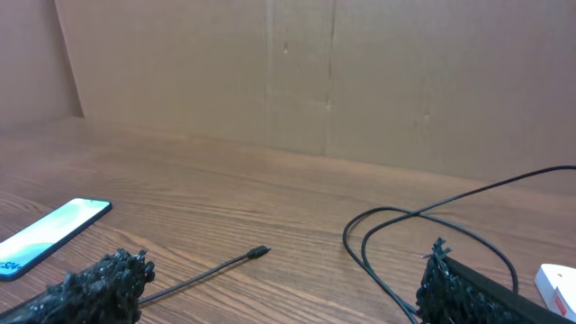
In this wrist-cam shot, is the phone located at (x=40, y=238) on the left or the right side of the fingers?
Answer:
Left.
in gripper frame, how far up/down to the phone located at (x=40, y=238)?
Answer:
7.2in down.
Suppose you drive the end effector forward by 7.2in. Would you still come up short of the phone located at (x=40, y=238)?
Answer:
Yes.
